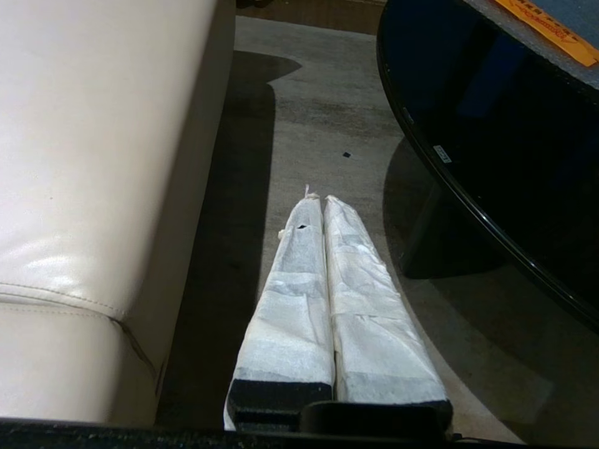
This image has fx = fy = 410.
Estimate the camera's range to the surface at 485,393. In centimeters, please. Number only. 74.2
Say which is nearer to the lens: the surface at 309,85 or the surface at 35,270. surface at 35,270
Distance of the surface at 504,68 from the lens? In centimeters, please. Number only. 56.7
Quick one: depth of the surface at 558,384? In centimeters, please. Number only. 77.5
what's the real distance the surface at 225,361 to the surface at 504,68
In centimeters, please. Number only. 62.9
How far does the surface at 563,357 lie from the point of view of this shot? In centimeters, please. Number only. 80.9
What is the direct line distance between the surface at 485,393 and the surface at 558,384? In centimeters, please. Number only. 15.4
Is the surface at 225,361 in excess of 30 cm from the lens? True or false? True.
